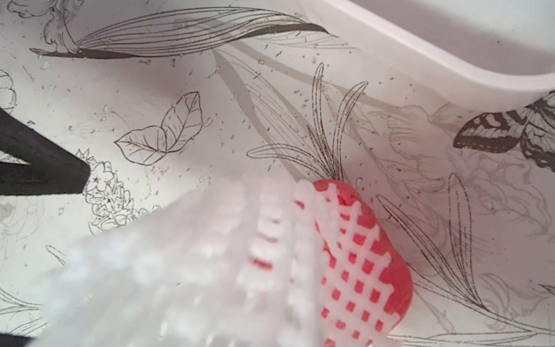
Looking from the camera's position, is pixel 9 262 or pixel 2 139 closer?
pixel 2 139

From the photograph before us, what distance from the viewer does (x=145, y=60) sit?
288 mm

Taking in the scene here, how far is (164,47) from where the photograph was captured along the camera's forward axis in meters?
0.286

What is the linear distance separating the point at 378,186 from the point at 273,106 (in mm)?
80

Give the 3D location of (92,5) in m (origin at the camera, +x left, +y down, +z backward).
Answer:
(0.146, -0.125, -0.311)

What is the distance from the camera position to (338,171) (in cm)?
23.7

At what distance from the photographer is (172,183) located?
0.862 feet

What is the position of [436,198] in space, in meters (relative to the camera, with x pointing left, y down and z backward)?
(-0.087, 0.012, -0.221)

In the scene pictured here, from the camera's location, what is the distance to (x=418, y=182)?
0.225 metres

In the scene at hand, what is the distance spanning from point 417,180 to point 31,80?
0.950ft

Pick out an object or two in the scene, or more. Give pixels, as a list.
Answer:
- apple (381, 261)

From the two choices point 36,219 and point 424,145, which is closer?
point 424,145

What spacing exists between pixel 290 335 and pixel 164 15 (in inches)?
10.57

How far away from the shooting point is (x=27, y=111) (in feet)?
1.000

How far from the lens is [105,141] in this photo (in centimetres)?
28.2

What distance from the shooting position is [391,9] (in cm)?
24.5

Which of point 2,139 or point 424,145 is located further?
point 424,145

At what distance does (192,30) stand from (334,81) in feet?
0.363
